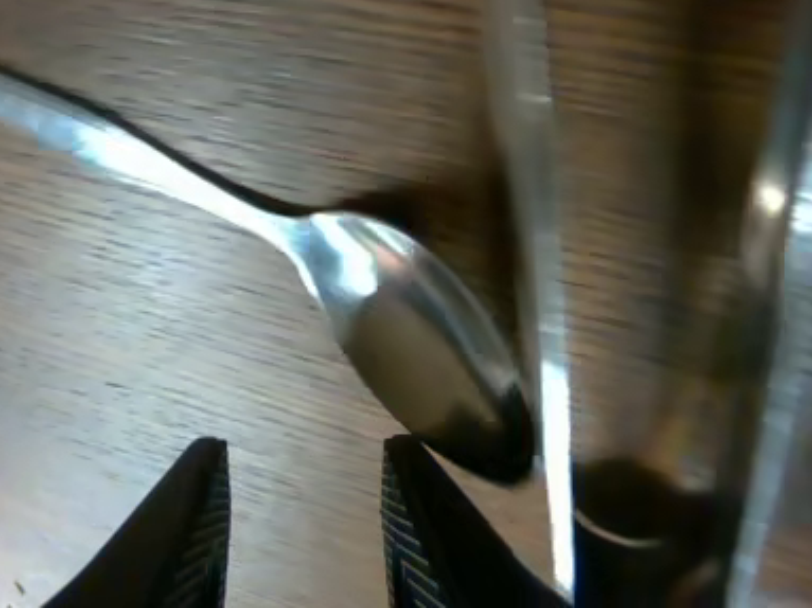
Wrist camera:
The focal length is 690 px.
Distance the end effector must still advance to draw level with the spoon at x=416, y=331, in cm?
Around 1.2 cm forward.
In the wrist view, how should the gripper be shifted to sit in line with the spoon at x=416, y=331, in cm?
Jog 1.6 cm to the right and 1.5 cm up.
